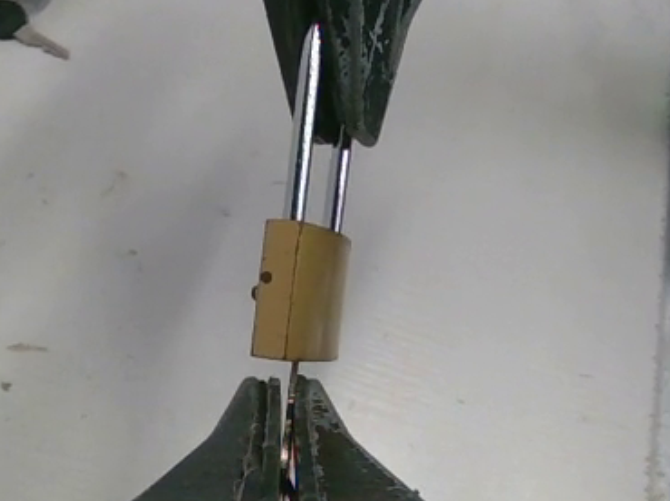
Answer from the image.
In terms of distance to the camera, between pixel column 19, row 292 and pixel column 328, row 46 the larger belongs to pixel column 19, row 292.
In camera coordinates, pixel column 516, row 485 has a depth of 249 millimeters.
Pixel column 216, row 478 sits 88 millimeters from the camera.
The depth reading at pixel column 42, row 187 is 303 millimeters.
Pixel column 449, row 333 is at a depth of 282 millimeters.
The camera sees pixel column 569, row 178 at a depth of 338 millimeters.
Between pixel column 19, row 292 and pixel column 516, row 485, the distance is 202 millimeters.
